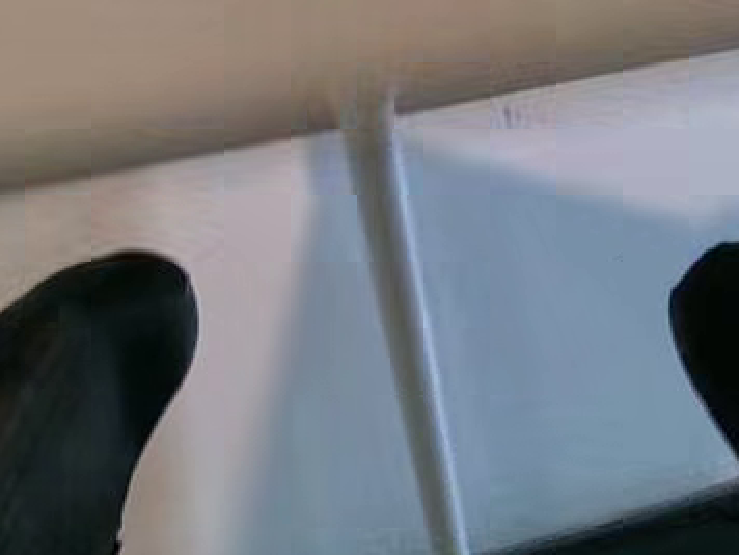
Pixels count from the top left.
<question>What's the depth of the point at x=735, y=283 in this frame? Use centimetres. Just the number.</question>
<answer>9.1</answer>
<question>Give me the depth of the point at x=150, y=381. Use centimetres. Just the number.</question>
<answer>9.0</answer>
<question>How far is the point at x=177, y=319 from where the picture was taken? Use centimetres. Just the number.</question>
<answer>9.6</answer>
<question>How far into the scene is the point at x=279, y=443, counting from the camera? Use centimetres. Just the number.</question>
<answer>59.2</answer>
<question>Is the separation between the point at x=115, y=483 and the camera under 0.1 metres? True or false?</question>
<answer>true</answer>
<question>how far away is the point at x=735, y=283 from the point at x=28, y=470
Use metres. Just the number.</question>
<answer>0.072</answer>
